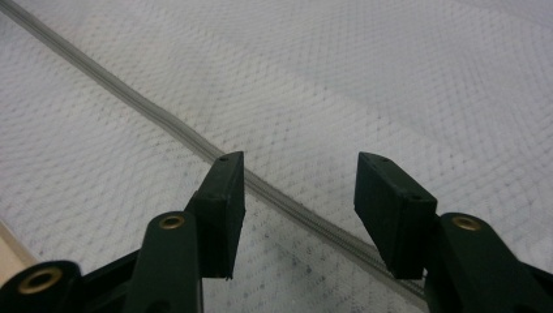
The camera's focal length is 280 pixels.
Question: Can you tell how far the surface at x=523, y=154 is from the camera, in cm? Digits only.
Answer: 17.7

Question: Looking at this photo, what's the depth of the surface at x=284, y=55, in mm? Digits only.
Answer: 230

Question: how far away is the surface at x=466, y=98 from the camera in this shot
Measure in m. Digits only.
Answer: 0.204

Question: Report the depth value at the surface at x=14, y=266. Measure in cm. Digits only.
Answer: 14.1

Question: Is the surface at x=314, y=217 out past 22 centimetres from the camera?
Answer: No

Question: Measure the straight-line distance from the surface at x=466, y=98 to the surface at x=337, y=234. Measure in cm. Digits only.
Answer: 14.4

